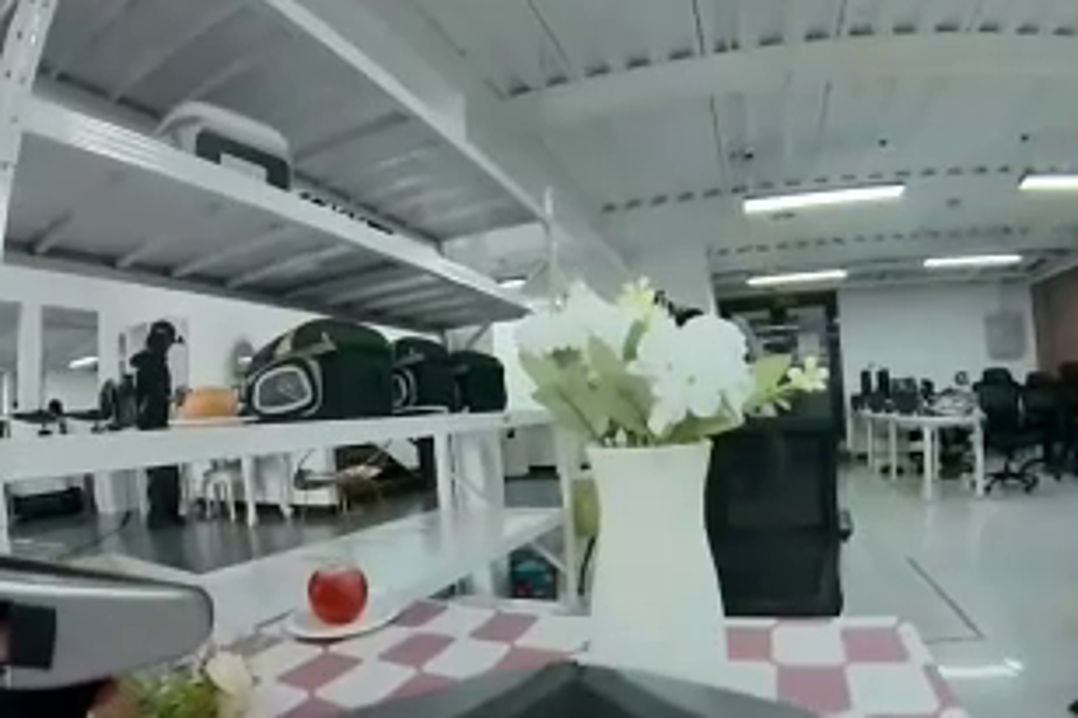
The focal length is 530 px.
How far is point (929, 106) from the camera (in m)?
2.889
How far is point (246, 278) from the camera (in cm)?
128.3
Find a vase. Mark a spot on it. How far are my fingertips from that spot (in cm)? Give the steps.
Where the fingertips would meet: at (553, 662), depth: about 10.7 cm
Vase: at (652, 555), depth: about 30.1 cm
Ahead = object depth - fingertip depth = 30.1 - 10.7 = 19.4 cm
Right of the fingertips: about 4.6 cm
Down from the fingertips: about 3.0 cm
Total distance = sqrt(ahead^2 + right^2 + down^2) = sqrt(19.4^2 + 4.6^2 + 3.0^2) = 20.2 cm
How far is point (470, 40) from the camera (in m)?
2.300
